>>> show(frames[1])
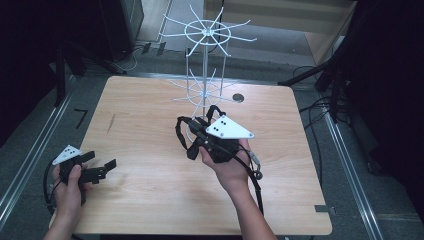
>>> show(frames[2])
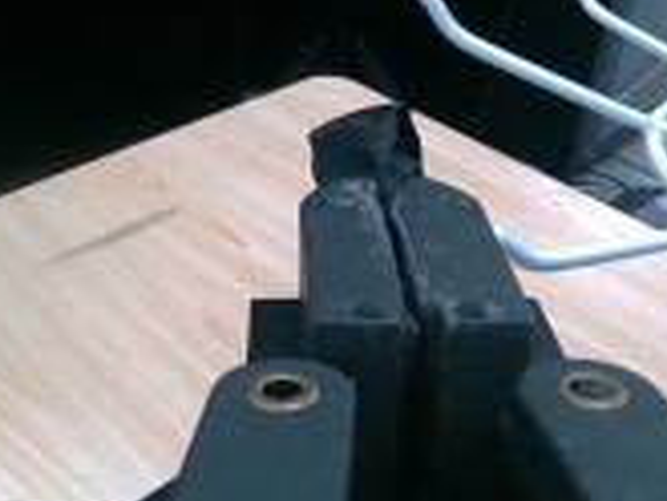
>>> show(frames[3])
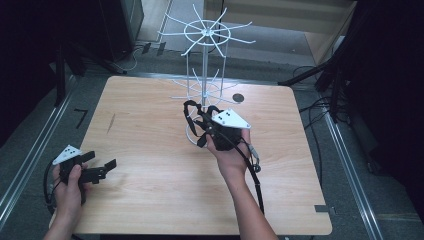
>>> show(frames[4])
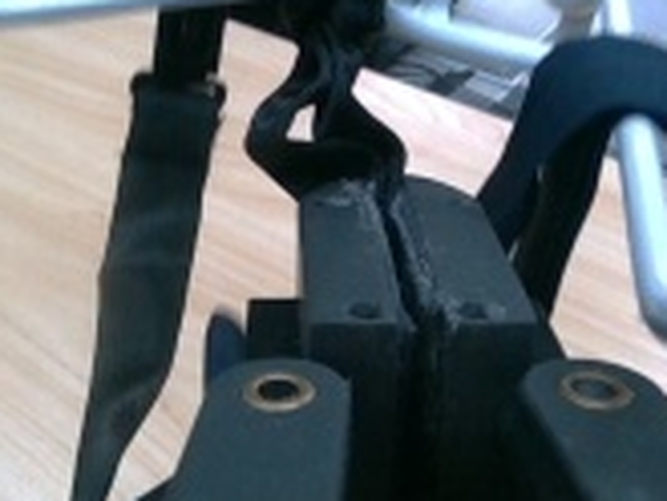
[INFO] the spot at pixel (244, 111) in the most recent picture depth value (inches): 18
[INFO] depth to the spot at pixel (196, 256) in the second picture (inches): 18
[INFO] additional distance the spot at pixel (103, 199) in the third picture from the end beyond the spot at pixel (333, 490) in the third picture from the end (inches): 17
